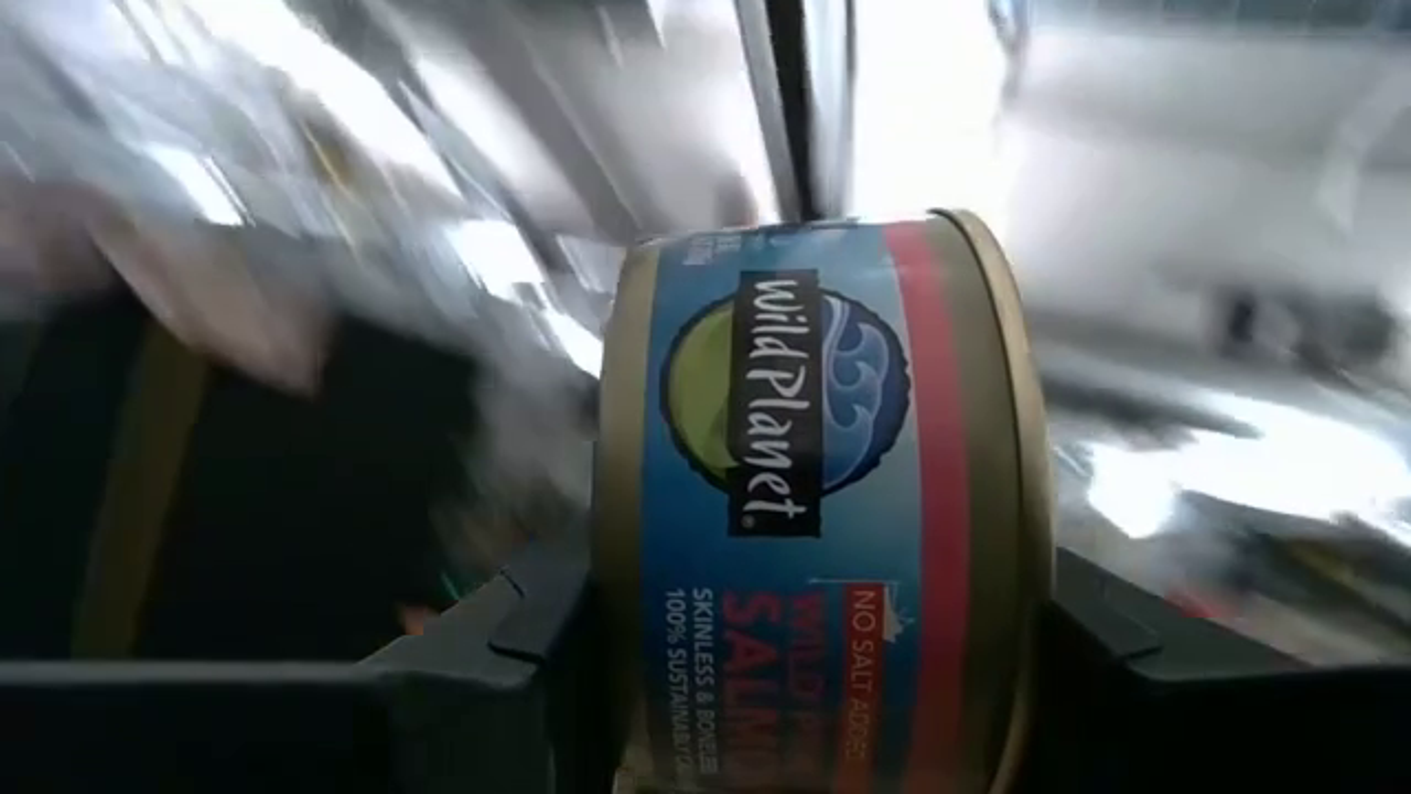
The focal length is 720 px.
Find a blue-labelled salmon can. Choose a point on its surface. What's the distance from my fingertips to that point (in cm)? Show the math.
Where the fingertips would meet: at (777, 531), depth ≈ 11.0 cm
Blue-labelled salmon can: at (825, 543), depth ≈ 6.8 cm
Ahead = object depth − fingertip depth = 6.8 − 11.0 = -4.2 cm
Right of the fingertips ≈ 0.1 cm
Down from the fingertips ≈ -0.6 cm
Distance = √(ahead² + right² + down²) = √((-4.2)² + 0.1² + (-0.6)²) = 4.2 cm
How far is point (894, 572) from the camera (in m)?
0.068
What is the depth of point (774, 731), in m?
0.071
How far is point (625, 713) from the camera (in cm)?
7.3
